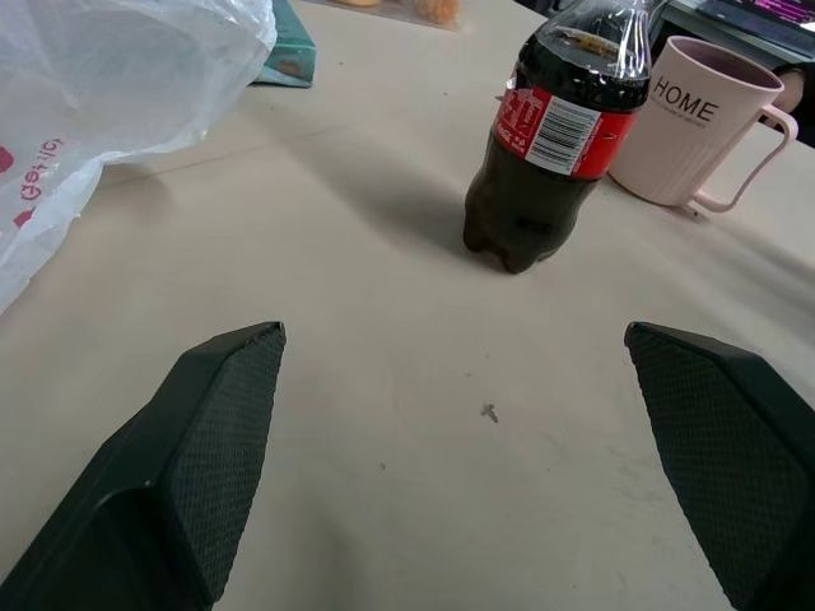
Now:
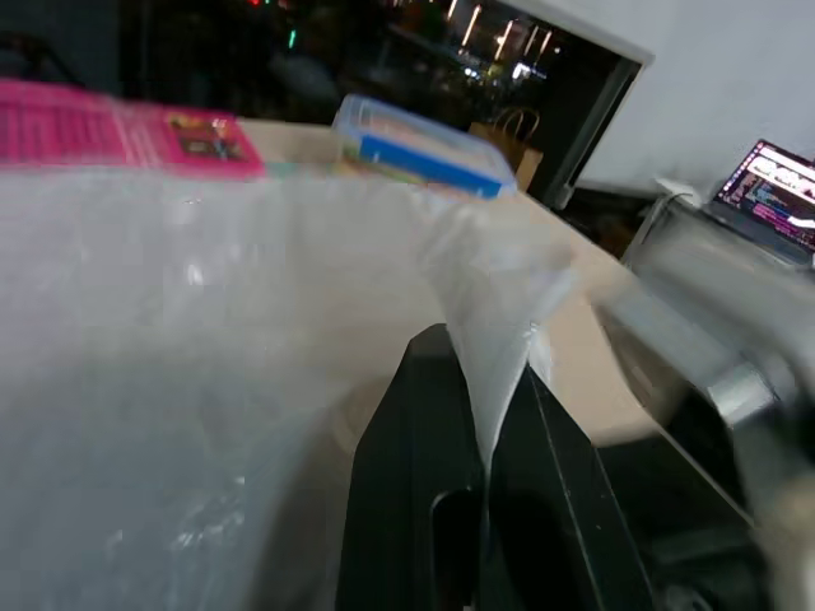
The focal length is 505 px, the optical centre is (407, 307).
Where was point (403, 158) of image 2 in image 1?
out of view
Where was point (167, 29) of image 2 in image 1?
out of view
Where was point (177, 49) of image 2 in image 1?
out of view
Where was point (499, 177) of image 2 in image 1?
out of view
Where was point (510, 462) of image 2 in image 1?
on the gripper
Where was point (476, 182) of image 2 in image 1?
out of view
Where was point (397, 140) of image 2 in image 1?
out of view
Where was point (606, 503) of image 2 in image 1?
on the gripper
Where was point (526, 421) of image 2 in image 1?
on the gripper
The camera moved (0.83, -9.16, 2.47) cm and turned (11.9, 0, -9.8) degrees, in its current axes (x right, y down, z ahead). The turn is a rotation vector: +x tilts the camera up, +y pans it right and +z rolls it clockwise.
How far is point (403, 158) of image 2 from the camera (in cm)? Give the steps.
Same point in image 1: out of view, so can't triangulate
Estimated depth ≈ 50.5 cm
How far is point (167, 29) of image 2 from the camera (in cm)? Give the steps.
Same point in image 1: out of view, so can't triangulate
Estimated depth ≈ 84.4 cm
